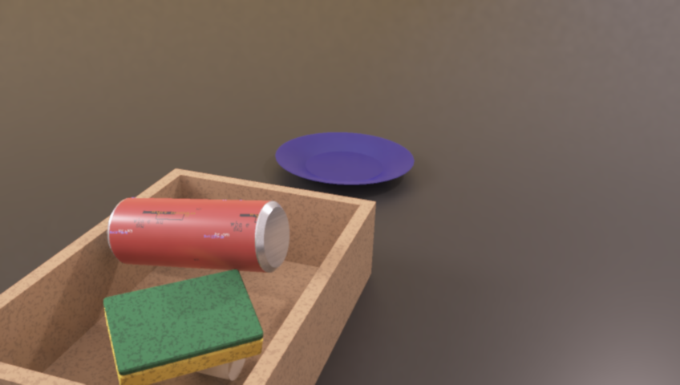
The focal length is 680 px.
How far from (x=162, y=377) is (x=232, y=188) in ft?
0.74

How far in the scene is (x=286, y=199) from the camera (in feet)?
2.03

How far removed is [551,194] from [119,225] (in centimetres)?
51.9

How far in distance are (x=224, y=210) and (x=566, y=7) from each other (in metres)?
1.86

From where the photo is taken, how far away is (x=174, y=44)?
4.735ft

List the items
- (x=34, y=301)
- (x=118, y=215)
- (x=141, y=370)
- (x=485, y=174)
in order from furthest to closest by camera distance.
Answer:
(x=485, y=174), (x=118, y=215), (x=34, y=301), (x=141, y=370)

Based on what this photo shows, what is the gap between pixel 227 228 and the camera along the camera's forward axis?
48.7 centimetres

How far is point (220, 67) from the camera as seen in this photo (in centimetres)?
128.7

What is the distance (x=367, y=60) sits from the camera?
54.40 inches

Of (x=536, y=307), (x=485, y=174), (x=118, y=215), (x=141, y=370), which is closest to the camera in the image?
(x=141, y=370)

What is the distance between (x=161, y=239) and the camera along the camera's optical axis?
0.50m

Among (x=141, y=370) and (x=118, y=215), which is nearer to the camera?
(x=141, y=370)

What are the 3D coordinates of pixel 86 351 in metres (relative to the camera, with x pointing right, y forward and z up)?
(-0.193, 0.515, -0.121)

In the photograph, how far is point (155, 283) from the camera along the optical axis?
1.979 ft

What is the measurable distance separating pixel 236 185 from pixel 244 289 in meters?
0.17

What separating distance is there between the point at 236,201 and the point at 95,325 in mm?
161

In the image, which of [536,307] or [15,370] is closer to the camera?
[15,370]

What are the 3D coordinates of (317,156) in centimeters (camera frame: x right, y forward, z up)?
(-3.0, 89.0, 4.8)

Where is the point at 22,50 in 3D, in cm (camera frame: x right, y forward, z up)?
(-63.0, 134.4, 28.0)

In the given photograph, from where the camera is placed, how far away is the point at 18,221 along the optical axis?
2.308 feet

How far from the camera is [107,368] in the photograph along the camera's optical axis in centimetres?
49.9

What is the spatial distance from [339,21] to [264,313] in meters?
1.30

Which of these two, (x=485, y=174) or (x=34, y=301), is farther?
(x=485, y=174)
